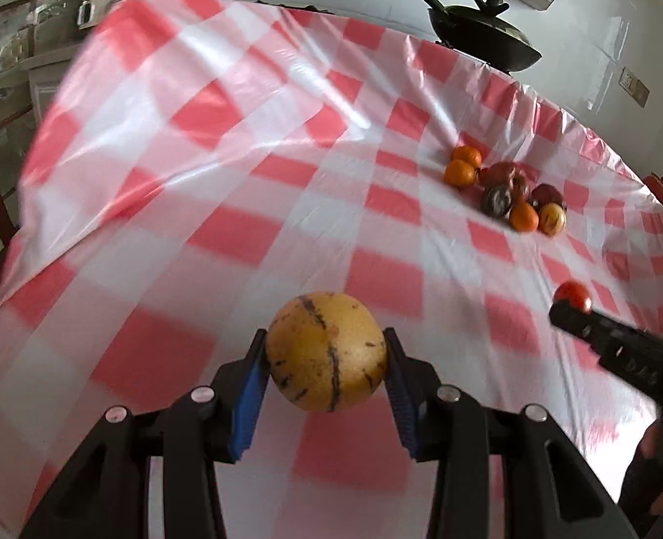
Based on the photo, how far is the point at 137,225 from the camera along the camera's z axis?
193 mm

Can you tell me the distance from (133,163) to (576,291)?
1.146 feet

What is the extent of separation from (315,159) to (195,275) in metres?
0.203

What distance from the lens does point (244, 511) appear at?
0.096 m

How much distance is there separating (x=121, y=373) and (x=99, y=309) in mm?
46

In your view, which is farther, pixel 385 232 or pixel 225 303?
pixel 385 232

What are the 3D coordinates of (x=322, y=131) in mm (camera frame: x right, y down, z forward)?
(-11, -170, 346)

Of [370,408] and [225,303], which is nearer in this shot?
[370,408]

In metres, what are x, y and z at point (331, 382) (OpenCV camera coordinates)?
(0.000, 0.037, 0.096)

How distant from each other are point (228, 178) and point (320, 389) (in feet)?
0.734

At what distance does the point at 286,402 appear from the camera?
0.455 feet

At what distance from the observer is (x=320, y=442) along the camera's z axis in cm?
12.8

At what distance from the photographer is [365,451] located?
0.422 feet

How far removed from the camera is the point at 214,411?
0.074 m

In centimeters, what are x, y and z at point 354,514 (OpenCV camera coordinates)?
(1.1, 11.2, 10.5)

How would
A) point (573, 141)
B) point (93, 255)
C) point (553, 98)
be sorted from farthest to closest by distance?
point (553, 98), point (573, 141), point (93, 255)

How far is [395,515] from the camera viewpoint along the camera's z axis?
0.349 ft

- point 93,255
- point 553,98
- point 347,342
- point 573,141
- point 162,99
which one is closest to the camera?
point 347,342

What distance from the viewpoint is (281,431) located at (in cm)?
12.8

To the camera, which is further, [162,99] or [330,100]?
[330,100]

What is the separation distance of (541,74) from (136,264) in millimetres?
1237

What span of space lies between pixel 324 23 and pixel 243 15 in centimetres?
14.8

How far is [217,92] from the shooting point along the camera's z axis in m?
0.224
